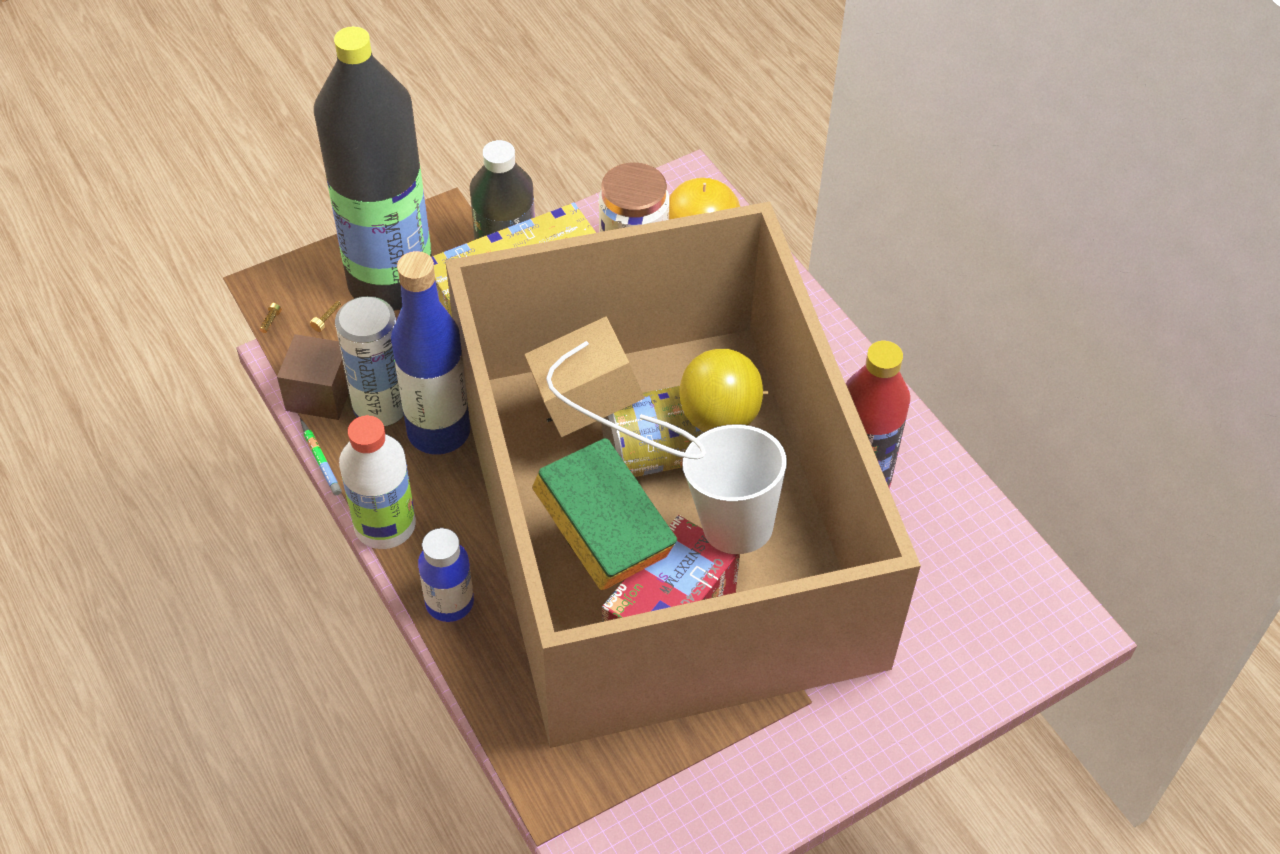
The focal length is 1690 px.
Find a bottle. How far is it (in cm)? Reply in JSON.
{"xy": [377, 485], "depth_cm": 143.2}
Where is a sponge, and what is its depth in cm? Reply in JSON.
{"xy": [604, 513], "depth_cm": 139.2}
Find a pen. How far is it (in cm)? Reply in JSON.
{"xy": [321, 460], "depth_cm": 155.8}
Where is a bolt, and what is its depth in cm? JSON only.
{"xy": [270, 317], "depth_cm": 165.7}
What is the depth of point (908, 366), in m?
2.01
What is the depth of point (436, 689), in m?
1.45
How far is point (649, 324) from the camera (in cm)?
161.6
